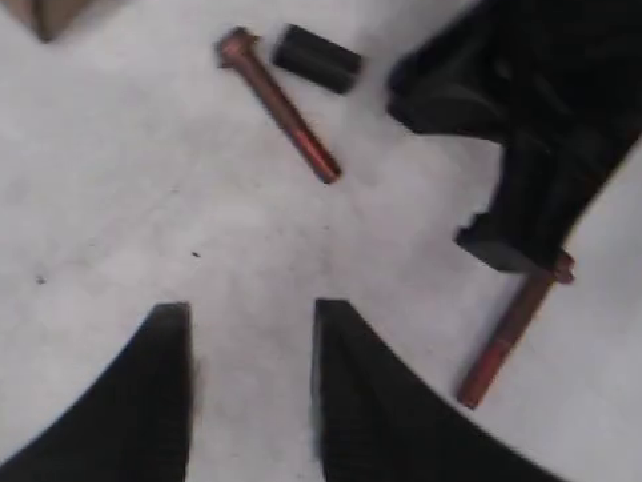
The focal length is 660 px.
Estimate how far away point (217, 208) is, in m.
0.257
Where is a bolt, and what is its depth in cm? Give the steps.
Location: (281, 113)
Opposite edges: (224, 36), (342, 169)
Size in the image = √((342 - 224)² + (169 - 36)²) = 178 px
Physical size ≈ 7.3 cm
Depth = focal length × physical size / size in the image = 660 × 7.3 / 178 = 27.1 cm
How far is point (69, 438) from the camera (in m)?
0.075
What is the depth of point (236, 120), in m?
0.265
